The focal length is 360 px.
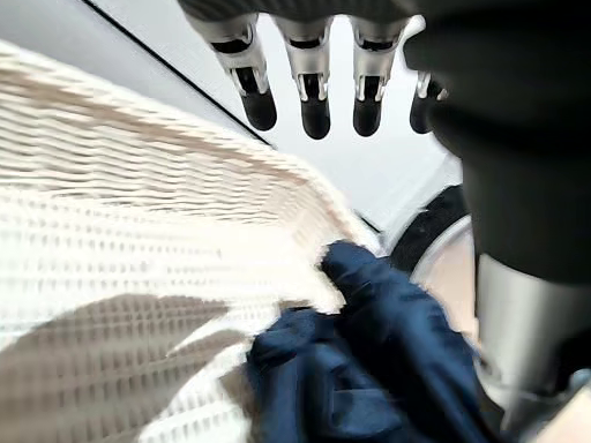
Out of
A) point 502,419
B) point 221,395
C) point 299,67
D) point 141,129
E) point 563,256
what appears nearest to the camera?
point 563,256

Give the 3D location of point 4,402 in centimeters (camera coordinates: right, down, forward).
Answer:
(-10.0, 6.3, 13.1)

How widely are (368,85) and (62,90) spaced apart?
15.5 centimetres

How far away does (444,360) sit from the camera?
15.2 cm

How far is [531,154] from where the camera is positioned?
0.157ft

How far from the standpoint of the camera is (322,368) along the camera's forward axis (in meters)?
0.159

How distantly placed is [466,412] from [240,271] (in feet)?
0.539

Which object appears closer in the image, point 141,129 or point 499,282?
point 499,282

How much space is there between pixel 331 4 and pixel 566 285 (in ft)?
0.225

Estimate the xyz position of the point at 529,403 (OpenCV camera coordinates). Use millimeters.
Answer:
(49, 38, 72)

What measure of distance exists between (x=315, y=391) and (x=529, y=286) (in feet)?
0.390

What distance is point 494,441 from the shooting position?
126mm

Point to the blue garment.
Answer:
[373,395]

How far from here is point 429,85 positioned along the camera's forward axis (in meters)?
0.143

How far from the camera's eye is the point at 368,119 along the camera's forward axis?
16.5 centimetres

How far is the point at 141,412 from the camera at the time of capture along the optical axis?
0.512 feet

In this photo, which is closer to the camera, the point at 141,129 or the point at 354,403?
the point at 354,403

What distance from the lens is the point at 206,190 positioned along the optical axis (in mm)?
268
